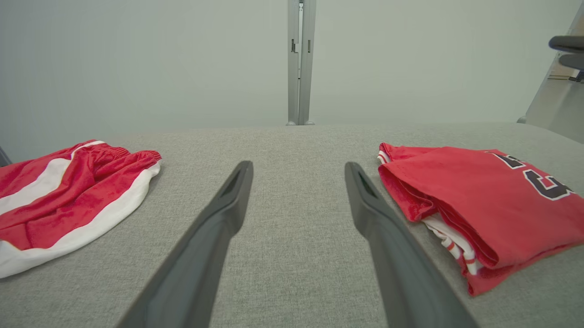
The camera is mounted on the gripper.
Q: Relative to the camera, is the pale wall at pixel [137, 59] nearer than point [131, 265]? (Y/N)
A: N
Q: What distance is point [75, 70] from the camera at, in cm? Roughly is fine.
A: 62
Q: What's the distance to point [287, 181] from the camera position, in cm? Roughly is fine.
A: 29
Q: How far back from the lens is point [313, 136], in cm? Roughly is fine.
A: 41
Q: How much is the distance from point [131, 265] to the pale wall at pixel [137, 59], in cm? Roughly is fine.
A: 65
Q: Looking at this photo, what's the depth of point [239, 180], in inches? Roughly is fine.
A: 4
